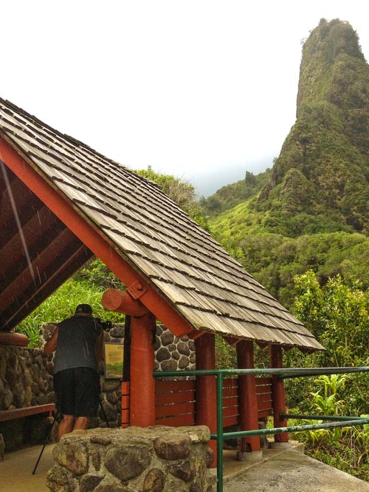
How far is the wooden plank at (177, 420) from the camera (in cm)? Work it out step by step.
Endpoints: (155, 421), (194, 420)
Real size ≈ 34.6 cm
Apparent size = √((194 − 155)² + (421 − 420)²) = 39 px
Focal length ≈ 500 px
Depth = focal length × real size ÷ apparent size = 500 × 34.6 ÷ 39 = 443.6 cm
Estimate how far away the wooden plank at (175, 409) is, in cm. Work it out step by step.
Endpoints: (155, 411), (194, 409)
Real size ≈ 34.5 cm
Apparent size = √((194 − 155)² + (411 − 409)²) = 39 px
Depth = focal length × real size ÷ apparent size = 500 × 34.5 ÷ 39 = 442.3 cm
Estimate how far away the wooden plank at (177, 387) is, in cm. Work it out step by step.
Endpoints: (154, 387), (195, 386)
Real size ≈ 36.0 cm
Apparent size = √((195 − 154)² + (387 − 386)²) = 41 px
Depth = focal length × real size ÷ apparent size = 500 × 36.0 ÷ 41 = 439.0 cm
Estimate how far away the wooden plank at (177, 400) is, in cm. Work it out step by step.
Endpoints: (155, 400), (194, 400)
Real size ≈ 34.7 cm
Apparent size = 194 − 155 = 39 px
Depth = focal length × real size ÷ apparent size = 500 × 34.7 ÷ 39 = 444.9 cm
